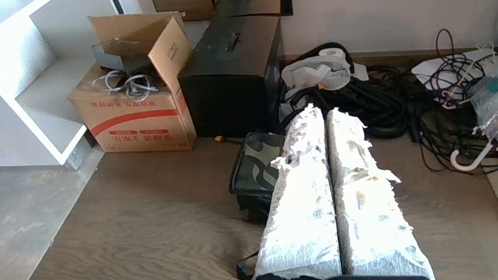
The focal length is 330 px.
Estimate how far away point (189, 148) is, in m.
1.06
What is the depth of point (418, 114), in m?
1.10
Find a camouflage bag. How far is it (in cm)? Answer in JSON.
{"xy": [255, 175], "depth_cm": 75.4}
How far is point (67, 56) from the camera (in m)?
1.30
